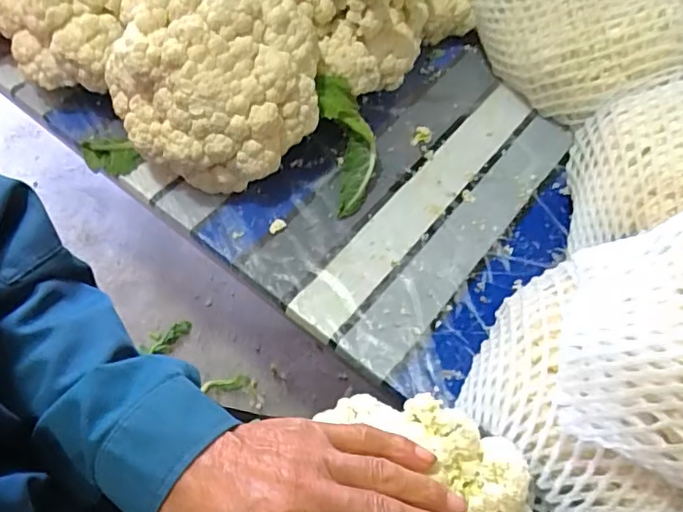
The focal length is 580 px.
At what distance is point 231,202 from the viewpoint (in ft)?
1.83

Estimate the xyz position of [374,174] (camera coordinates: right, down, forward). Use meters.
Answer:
(0.031, -0.081, 0.592)

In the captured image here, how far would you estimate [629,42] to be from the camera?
583 mm

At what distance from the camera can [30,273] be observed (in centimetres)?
33.5

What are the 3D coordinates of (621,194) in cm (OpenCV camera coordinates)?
(23.1, -5.0, 51.6)

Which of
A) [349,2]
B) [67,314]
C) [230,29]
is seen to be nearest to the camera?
[67,314]

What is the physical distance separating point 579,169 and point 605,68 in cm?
11.7

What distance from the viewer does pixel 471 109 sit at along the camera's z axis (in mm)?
664

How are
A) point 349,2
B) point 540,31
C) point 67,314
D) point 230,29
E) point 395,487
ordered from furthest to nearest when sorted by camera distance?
point 540,31 → point 349,2 → point 230,29 → point 67,314 → point 395,487

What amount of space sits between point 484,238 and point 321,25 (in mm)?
251

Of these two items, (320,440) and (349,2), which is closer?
(320,440)

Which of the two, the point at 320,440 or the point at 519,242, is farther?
the point at 519,242

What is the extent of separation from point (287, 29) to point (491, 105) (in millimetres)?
270

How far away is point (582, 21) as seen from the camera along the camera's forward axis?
0.59 metres

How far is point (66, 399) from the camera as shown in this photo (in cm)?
29.5

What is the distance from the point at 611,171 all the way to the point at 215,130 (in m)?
0.34

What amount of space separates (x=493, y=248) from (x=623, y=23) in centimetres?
24.3

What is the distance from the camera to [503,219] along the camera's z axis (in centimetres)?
57.7

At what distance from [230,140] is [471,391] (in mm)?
282

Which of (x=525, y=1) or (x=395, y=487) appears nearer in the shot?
(x=395, y=487)

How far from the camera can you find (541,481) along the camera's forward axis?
37.4cm

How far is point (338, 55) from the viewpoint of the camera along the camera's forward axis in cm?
56.1

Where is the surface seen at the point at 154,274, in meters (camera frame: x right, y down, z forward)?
(-0.326, 0.033, 0.980)
